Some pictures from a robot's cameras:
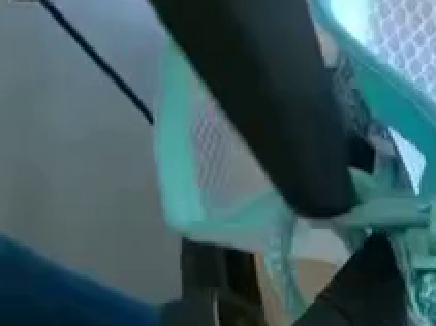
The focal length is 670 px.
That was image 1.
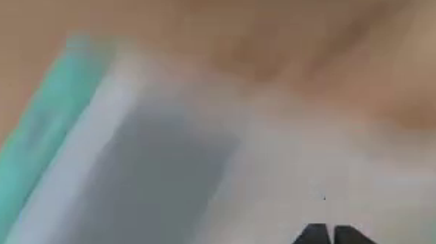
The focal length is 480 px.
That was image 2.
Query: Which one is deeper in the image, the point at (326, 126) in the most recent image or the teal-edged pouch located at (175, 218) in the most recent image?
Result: the point at (326, 126) in the most recent image
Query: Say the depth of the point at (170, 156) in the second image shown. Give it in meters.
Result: around 0.268 meters
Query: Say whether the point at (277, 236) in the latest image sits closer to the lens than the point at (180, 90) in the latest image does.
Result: yes
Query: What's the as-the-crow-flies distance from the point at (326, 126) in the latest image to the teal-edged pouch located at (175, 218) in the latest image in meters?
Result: around 0.110 meters
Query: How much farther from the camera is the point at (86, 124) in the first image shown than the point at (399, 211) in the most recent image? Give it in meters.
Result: 1.241 meters
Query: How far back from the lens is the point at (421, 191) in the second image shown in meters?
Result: around 0.281 meters
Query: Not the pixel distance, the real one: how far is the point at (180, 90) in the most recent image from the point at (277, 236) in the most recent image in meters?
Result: around 0.103 meters
